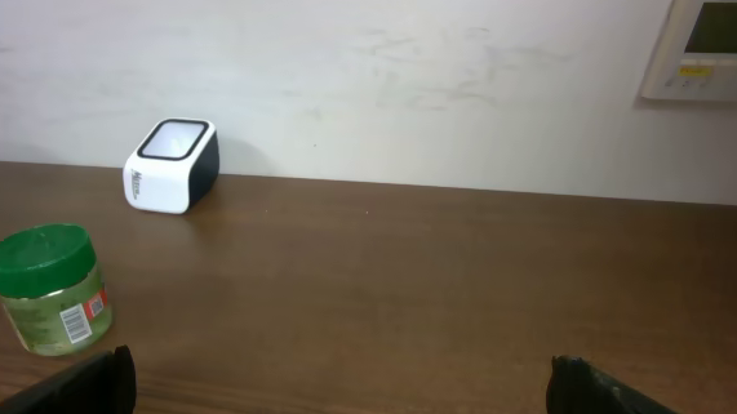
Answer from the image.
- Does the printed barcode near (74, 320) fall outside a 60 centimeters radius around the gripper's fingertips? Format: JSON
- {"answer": false}
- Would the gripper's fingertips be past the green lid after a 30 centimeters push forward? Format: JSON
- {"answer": true}
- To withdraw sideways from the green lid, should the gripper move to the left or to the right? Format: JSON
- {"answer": "right"}
